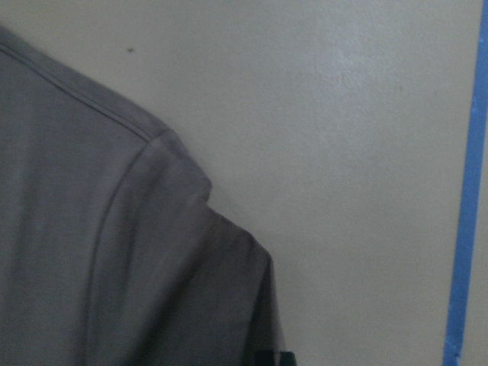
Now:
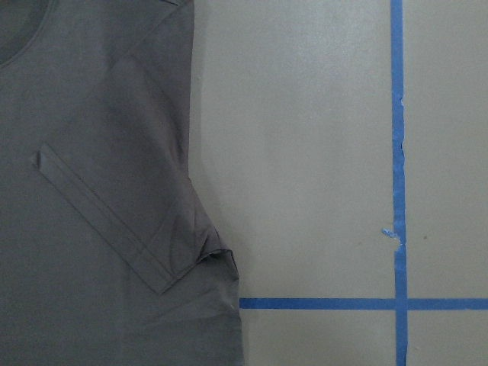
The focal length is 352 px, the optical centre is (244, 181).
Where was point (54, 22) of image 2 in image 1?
out of view
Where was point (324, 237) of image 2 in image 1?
out of view
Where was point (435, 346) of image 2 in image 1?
out of view
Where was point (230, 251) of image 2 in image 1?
out of view
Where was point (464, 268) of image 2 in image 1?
out of view
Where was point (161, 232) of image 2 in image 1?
out of view
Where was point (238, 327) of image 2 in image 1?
out of view
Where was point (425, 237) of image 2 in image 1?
out of view
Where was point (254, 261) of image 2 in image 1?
out of view
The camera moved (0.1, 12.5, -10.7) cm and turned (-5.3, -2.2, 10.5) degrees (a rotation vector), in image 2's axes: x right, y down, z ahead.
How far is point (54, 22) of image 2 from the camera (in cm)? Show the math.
Same point in image 1: out of view, so can't triangulate
Depth by eye ≈ 33.5 cm
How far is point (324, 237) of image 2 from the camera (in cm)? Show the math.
Same point in image 1: out of view, so can't triangulate
Depth by eye ≈ 30.8 cm
